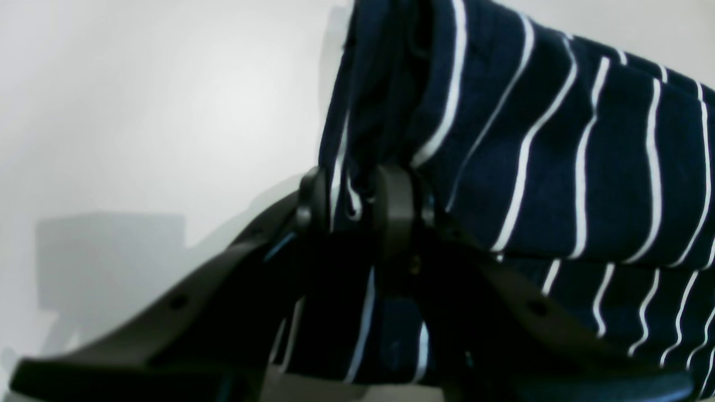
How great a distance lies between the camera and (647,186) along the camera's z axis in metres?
0.153

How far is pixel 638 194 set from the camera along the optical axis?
6.01 inches

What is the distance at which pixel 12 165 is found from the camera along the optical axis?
101mm

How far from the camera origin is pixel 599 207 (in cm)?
14.9
